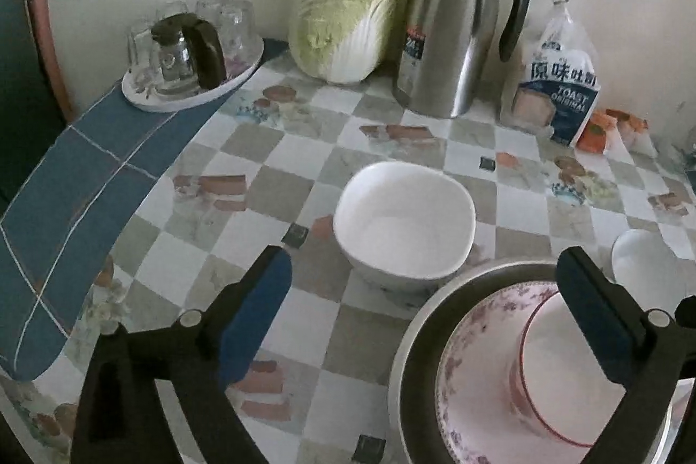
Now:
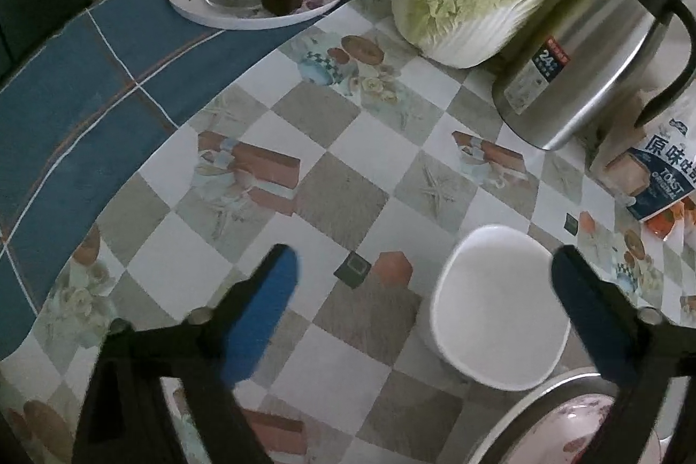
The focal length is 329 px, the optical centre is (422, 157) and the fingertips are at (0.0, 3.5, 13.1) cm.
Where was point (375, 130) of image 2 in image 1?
[297, 142]
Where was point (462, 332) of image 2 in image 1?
[382, 253]
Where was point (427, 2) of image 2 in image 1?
[308, 40]
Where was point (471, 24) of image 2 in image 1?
[345, 42]
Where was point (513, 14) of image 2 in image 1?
[372, 22]
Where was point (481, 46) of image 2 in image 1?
[361, 56]
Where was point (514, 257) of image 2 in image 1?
[406, 183]
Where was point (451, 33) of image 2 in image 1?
[335, 55]
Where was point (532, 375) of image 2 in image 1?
[445, 265]
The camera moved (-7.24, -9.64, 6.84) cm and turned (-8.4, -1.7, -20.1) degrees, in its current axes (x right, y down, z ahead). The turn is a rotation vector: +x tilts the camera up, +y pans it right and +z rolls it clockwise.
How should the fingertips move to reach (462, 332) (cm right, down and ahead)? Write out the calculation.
In image 1: (382, 253)
Lens distortion: too large to triangulate
Depth by eye ≈ 22.6 cm
Right of the camera ≈ 3.1 cm
Down from the camera ≈ 13.4 cm
Offset = (right, down, depth) - fingertips = (3.1, 13.4, 22.6) - (0.0, 3.5, 13.1) = (3.1, 9.9, 9.5) cm
Between the fingers? no
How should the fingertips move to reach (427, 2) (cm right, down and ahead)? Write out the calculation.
In image 1: (308, 40)
Lens distortion: too large to triangulate
Depth by eye ≈ 30.5 cm
Right of the camera ≈ 0.6 cm
Down from the camera ≈ -15.5 cm
Offset = (right, down, depth) - fingertips = (0.6, -15.5, 30.5) - (0.0, 3.5, 13.1) = (0.6, -19.0, 17.4) cm
Between the fingers? no
